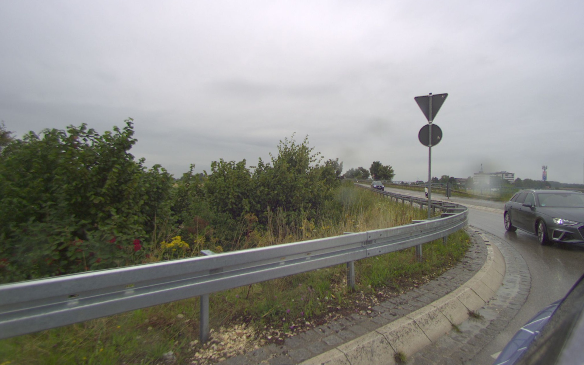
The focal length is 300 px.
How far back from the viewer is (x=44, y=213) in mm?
5052

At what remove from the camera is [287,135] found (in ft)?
34.1

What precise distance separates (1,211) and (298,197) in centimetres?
603

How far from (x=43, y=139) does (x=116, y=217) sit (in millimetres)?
2131

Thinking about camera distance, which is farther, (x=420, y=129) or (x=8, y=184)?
(x=420, y=129)

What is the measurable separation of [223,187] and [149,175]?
7.55 feet

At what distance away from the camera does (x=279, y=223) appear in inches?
327

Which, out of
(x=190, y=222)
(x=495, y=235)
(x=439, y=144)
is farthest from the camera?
(x=495, y=235)

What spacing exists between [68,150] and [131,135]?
46.1 inches

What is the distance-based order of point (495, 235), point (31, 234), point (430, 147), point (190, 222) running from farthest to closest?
point (495, 235) → point (430, 147) → point (190, 222) → point (31, 234)

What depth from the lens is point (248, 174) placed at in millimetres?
9661

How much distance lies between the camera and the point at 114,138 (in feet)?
18.8

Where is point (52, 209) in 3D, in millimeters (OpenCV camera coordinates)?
(-3755, 468, 4819)

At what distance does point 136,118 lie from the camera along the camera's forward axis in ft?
19.1

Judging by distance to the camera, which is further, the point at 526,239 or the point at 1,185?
the point at 526,239

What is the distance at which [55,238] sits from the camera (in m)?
4.51

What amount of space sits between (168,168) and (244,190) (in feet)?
6.75

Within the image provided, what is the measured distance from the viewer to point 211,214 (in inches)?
289

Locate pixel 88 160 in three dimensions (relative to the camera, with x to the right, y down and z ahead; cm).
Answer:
(-408, -37, 617)

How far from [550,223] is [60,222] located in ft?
34.9

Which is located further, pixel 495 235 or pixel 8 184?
pixel 495 235

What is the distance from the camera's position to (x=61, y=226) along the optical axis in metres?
4.90

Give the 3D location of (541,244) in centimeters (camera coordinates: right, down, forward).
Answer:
(644, 161, 768)
